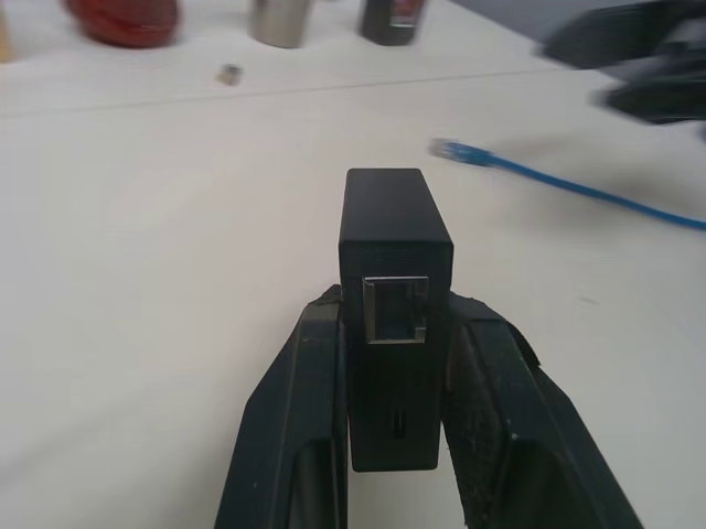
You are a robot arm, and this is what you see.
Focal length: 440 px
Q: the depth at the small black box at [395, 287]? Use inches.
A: about 3.0 in
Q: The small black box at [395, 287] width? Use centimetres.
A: about 1.9 cm
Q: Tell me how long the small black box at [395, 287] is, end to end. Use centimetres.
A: about 6.9 cm
